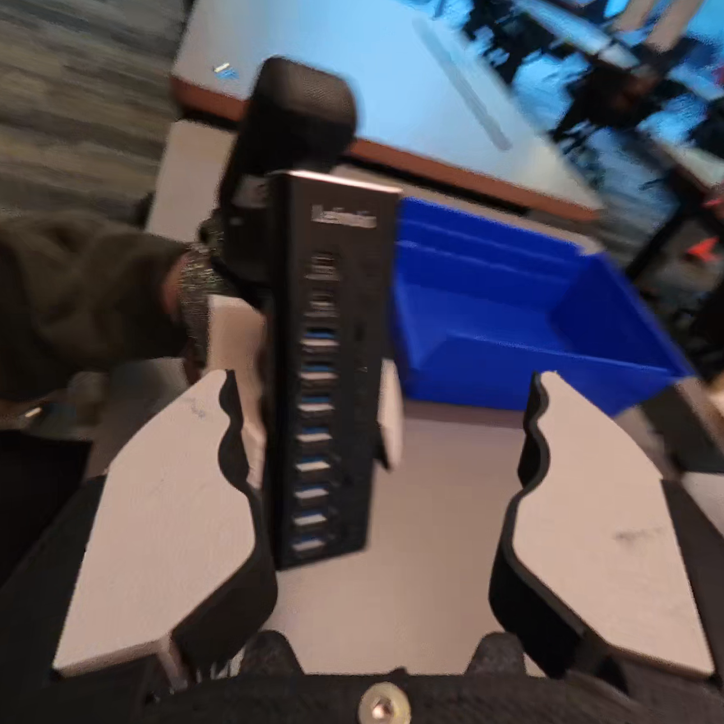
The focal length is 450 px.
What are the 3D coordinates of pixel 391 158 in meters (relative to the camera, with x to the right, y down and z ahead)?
(0.049, -0.323, 0.755)

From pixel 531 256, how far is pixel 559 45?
337.0cm

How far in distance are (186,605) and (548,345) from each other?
59.4 cm

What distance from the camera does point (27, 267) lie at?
10.73 inches

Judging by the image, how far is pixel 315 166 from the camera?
22.3 cm

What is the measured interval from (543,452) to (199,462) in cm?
7.0

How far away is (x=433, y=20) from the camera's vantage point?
1.612 meters

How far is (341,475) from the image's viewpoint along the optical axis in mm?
198

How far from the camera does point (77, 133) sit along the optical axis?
6.108 ft

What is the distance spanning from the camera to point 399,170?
30.99 inches

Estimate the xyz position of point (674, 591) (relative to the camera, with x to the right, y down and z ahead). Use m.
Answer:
(0.046, 0.034, 0.062)

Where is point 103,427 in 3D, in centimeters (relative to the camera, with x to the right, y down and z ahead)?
(-18.4, 4.8, 32.8)

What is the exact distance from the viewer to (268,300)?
0.587ft

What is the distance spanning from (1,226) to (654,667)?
35.0 cm

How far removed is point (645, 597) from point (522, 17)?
4.316 metres

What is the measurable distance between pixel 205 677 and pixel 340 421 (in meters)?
0.129

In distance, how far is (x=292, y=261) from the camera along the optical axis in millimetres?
167

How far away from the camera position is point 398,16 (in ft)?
4.732
